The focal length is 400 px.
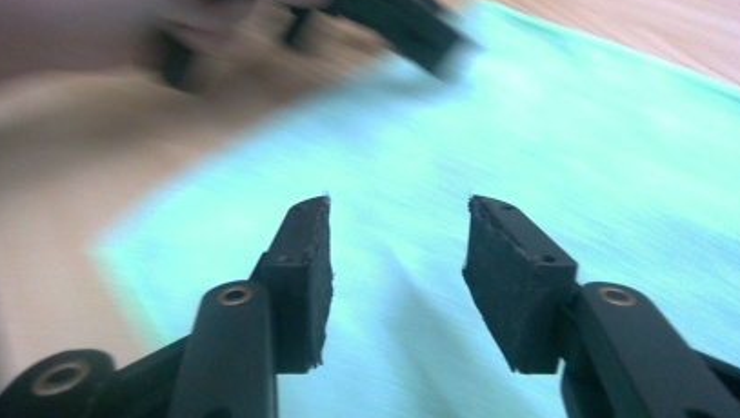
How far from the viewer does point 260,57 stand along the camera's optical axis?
0.768ft

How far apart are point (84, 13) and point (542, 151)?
21.2 cm

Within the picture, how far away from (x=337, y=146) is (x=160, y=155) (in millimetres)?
89

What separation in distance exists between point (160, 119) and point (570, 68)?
0.217 metres

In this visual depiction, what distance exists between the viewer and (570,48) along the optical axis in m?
0.212

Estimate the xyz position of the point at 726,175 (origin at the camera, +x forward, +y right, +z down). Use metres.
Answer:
(0.157, 0.141, -0.013)

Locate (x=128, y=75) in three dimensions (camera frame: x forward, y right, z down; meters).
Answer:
(0.237, -0.148, -0.082)

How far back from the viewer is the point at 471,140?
0.180 metres

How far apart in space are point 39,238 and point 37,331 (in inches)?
1.83

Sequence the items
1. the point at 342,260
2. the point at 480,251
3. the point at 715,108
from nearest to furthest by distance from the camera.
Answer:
1. the point at 480,251
2. the point at 342,260
3. the point at 715,108

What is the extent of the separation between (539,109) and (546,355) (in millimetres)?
140

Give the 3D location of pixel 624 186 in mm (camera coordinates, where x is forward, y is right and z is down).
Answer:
(158, 102, -9)

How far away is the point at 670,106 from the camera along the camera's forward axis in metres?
0.180

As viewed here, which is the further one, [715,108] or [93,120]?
[93,120]

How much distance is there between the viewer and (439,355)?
12.8 centimetres

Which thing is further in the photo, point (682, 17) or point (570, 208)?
point (682, 17)

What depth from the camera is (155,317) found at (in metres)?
0.144

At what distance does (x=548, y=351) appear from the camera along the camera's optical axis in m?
0.078

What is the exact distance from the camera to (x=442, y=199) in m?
0.163

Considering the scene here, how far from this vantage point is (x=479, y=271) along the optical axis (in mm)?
97

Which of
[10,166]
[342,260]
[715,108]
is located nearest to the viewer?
[342,260]

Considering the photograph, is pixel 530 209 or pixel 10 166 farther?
pixel 10 166

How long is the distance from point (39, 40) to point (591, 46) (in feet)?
0.891
